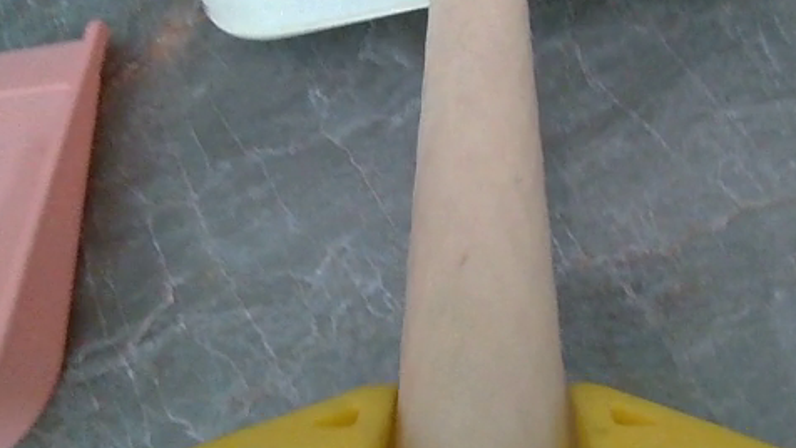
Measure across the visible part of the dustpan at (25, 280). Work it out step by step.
True span ≈ 11.1 cm
Opposite edges: (25, 50), (25, 432)
Span in pixels = 432 - 50 = 382 px
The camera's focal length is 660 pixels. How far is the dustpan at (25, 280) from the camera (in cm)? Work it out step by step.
Distance = focal length × true span / span in pixels = 660 × 11.1 / 382 = 19.2 cm
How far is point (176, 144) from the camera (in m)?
0.183
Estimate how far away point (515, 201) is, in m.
0.096
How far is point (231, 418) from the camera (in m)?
0.163
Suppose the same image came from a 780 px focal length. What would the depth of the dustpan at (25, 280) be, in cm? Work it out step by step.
Distance = focal length × true span / span in pixels = 780 × 11.1 / 382 = 22.7 cm
